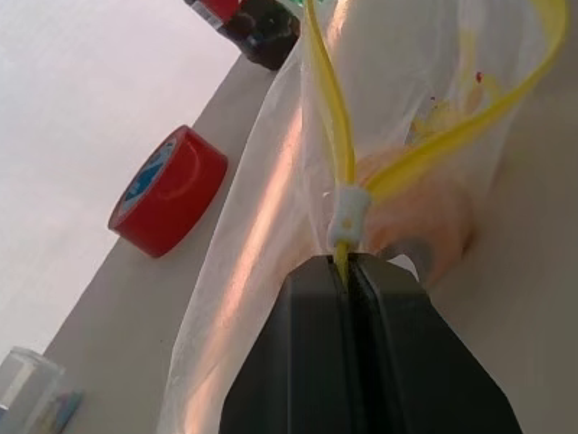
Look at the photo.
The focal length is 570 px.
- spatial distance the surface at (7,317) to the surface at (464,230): 78.2 centimetres
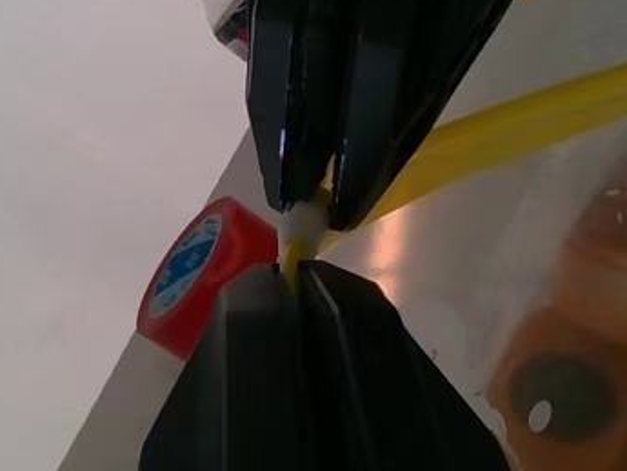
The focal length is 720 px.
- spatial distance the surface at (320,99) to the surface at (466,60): 1.9 centimetres
